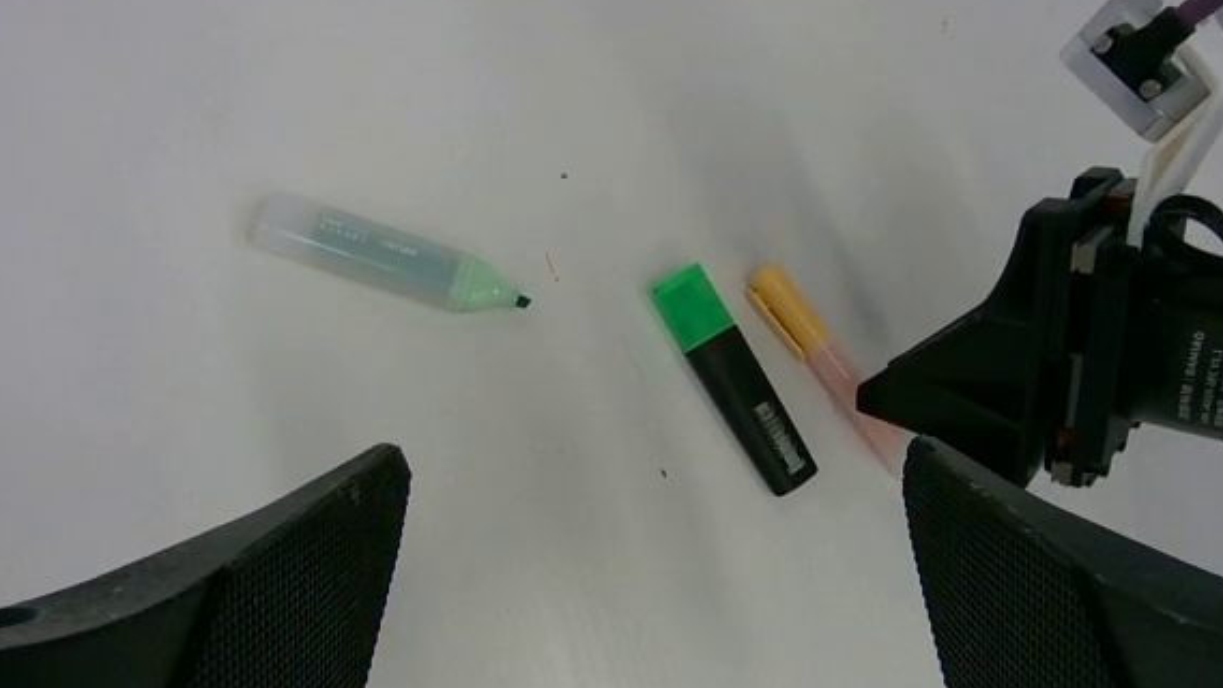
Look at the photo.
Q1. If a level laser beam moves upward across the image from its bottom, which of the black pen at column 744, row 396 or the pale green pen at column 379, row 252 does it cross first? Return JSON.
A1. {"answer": "the black pen"}

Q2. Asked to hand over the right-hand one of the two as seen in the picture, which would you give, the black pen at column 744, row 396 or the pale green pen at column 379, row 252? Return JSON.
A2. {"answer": "the black pen"}

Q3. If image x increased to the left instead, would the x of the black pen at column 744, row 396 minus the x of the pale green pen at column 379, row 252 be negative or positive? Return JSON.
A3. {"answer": "negative"}

